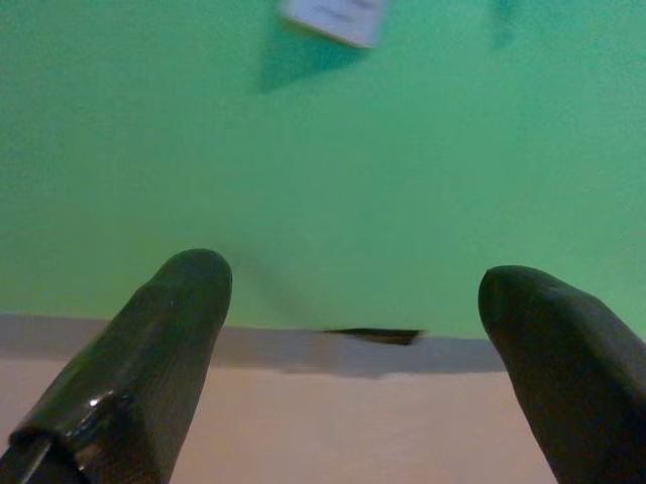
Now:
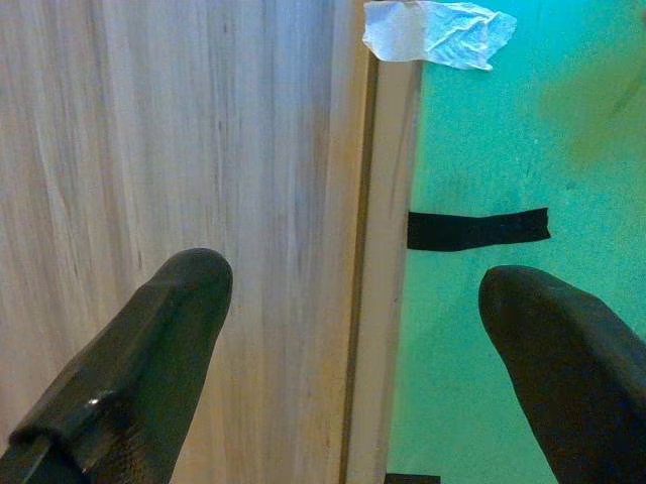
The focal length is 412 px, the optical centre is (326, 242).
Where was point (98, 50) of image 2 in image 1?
out of view
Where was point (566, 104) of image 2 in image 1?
out of view
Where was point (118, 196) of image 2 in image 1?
out of view
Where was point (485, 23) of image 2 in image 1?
out of view
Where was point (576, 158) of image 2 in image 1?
out of view
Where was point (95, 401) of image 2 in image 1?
on the gripper
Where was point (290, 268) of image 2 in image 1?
out of view
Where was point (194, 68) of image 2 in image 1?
out of view
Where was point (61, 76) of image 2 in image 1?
out of view
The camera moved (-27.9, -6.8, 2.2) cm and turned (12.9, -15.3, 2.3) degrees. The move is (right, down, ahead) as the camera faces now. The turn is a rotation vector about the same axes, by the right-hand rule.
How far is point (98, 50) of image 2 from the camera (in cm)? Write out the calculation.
Same point in image 1: out of view, so can't triangulate
Depth by eye ~ 35.1 cm
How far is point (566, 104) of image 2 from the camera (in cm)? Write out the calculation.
Same point in image 1: out of view, so can't triangulate
Depth by eye ~ 18.0 cm
